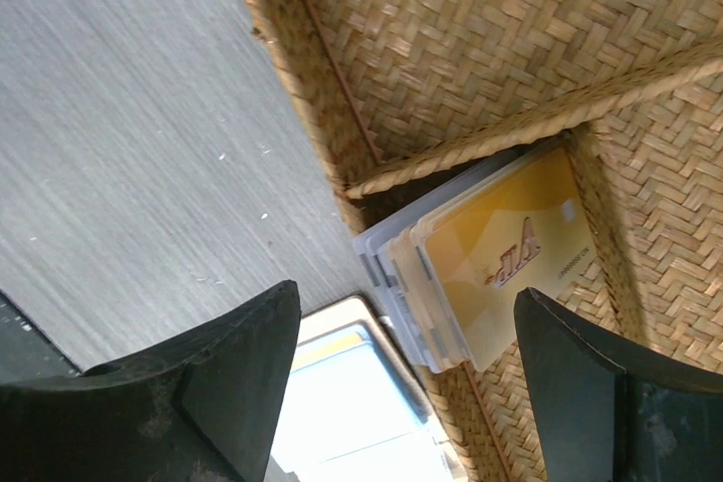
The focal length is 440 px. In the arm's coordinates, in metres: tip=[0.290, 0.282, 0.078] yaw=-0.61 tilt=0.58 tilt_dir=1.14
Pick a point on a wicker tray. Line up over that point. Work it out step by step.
Wicker tray: pixel (535, 52)
Where the gripper would land: (406, 291)
Offset right in the image ≈ 0.046 m
Offset up in the image ≈ 0.082 m
Image right, in the arm's axes = (cos(yaw), sin(yaw)) = (cos(-0.61), sin(-0.61)) = (0.820, -0.573)
Image up, in the arm's axes = (-sin(yaw), cos(yaw)) = (0.573, 0.820)
Move = offset right × image right + offset up × image up = 0.046 × (0.820, -0.573) + 0.082 × (0.573, 0.820) = (0.085, 0.041) m
Target = tip + move = (0.290, 0.282) + (0.085, 0.041) = (0.375, 0.323) m
Distance to move = √(0.085² + 0.041²) = 0.094 m
Lined up before moving (within 0.02 m)? 0.094 ≥ 0.02, so no
